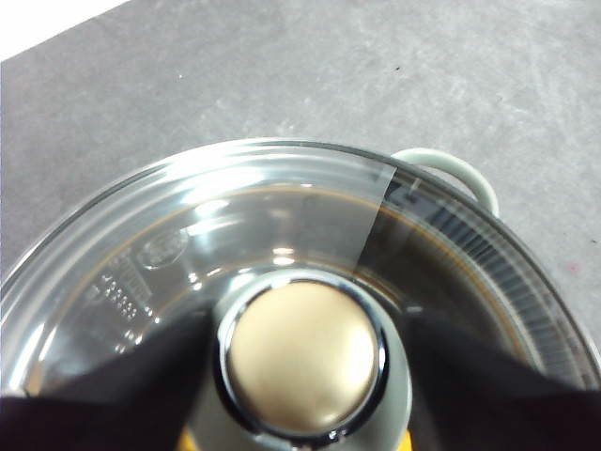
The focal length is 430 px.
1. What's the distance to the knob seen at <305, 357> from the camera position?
around 11.3 cm
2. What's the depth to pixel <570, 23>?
around 51.5 cm
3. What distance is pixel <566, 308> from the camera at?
around 18.3 cm
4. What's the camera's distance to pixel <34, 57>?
around 43.0 cm
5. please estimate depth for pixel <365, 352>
around 11.4 cm
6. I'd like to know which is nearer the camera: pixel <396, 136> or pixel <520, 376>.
pixel <520, 376>
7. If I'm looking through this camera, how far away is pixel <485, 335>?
around 20.5 cm
